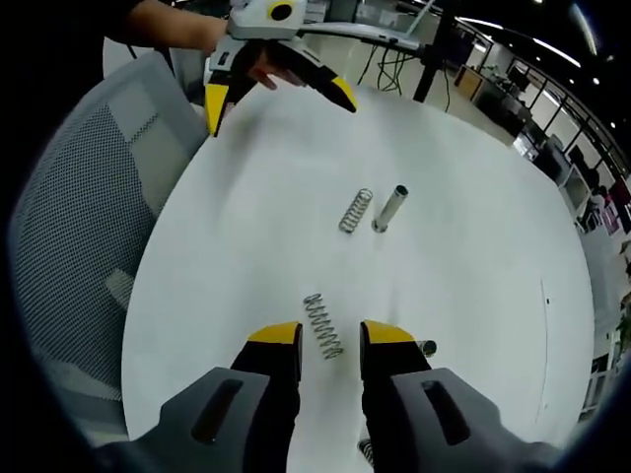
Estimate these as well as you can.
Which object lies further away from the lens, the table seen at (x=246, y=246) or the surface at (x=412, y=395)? The table seen at (x=246, y=246)
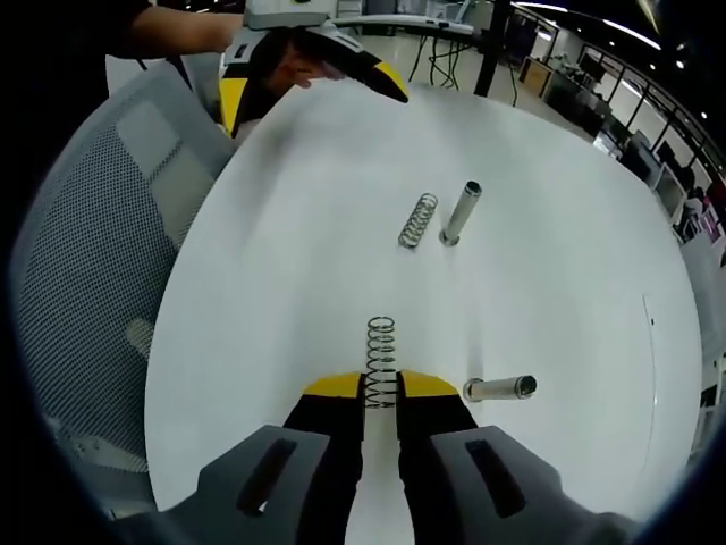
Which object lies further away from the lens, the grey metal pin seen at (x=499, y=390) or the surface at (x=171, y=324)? The surface at (x=171, y=324)
